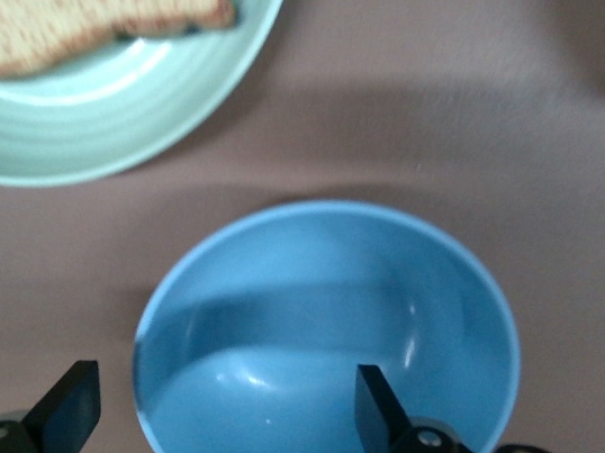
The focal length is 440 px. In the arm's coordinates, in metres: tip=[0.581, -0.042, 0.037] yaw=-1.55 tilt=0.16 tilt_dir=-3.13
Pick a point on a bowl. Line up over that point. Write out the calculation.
Bowl: at (342, 331)
Where the gripper would land: (232, 341)
Error right in the picture ≈ 0.050 m
Error up in the picture ≈ 0.004 m
Picture right, in the arm's axes = (cos(yaw), sin(yaw)) = (cos(-1.55), sin(-1.55)) = (0.021, -1.000)
Picture up, in the arm's axes = (-sin(yaw), cos(yaw)) = (1.000, 0.021)
Move = error right × picture right + error up × picture up = 0.050 × (0.021, -1.000) + 0.004 × (1.000, 0.021) = (0.005, -0.050) m
Target = tip + move = (0.581, -0.042) + (0.005, -0.050) = (0.586, -0.092) m
Distance to move = √(0.005² + (-0.050)²) = 0.050 m
Lined up before moving (within 0.02 m)? 0.050 ≥ 0.02, so no
